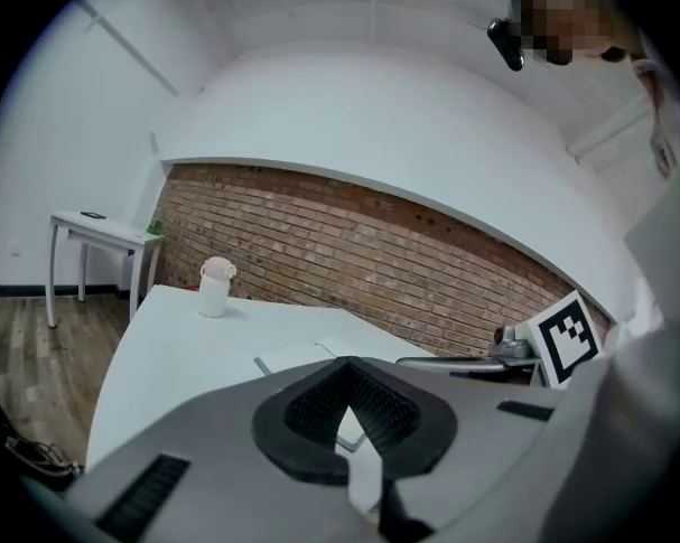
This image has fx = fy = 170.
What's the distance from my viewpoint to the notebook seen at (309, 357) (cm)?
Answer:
33.5cm.
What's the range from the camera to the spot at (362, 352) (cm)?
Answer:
43.5cm.
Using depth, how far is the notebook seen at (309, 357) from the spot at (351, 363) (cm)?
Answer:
27.6cm.
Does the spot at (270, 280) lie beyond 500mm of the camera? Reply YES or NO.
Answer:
YES.
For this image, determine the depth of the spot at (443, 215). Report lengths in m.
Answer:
0.864m.
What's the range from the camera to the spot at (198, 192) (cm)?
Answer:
106.1cm.
